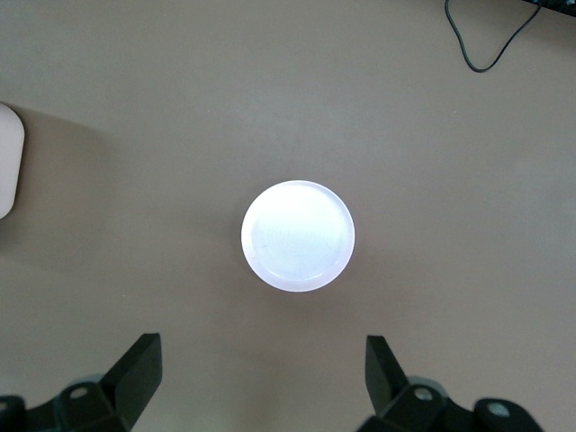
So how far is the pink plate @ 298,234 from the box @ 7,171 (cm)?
About 47.7 centimeters.
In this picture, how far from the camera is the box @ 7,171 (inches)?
It's about 21.7 inches away.
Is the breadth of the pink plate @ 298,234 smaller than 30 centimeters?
Yep
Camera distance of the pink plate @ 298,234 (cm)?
About 58.7 centimeters.
